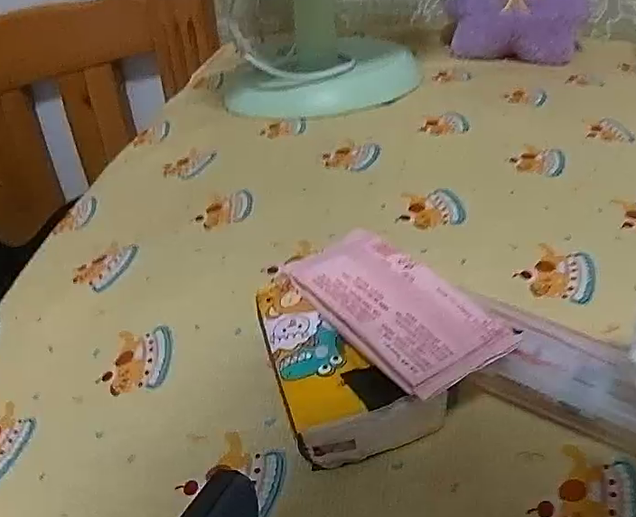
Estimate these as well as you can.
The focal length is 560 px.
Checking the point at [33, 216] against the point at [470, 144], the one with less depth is the point at [470, 144].
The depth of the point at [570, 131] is 350 millimeters.
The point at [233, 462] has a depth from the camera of 182 millimeters.
